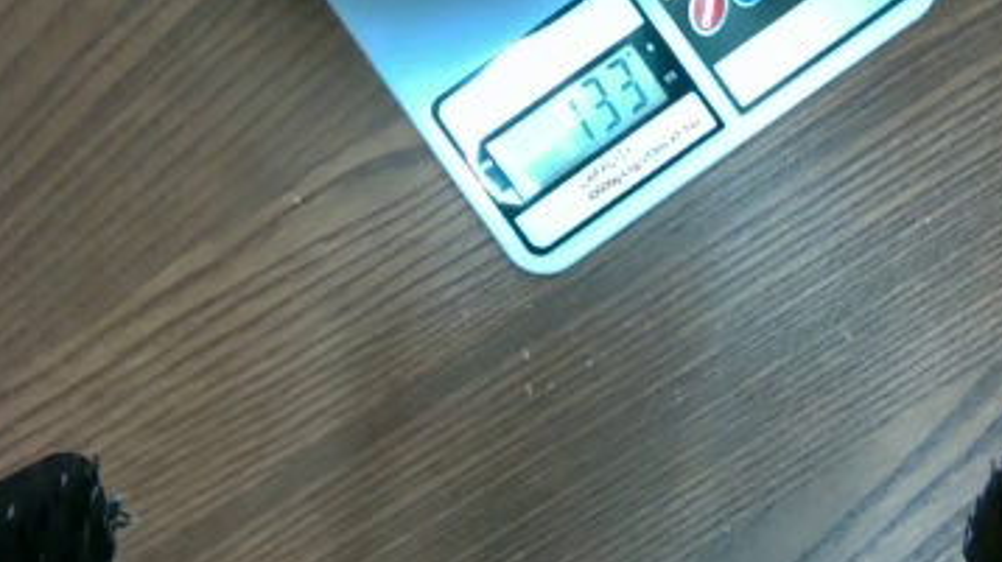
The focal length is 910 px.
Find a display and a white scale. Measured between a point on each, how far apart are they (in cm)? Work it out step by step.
Display: at (586, 116), depth ≈ 26.7 cm
White scale: at (591, 60), depth ≈ 26.6 cm
Offset in the image plane ≈ 1.6 cm
Depth offset = 26.7 - 26.6 = 0.1 cm
Distance = √(offset in the image plane² + depth offset²) = √(1.6² + 0.1²) = 1.6 cm
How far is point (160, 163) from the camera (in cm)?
29.3
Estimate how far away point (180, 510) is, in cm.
28.6
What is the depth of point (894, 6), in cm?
26.6
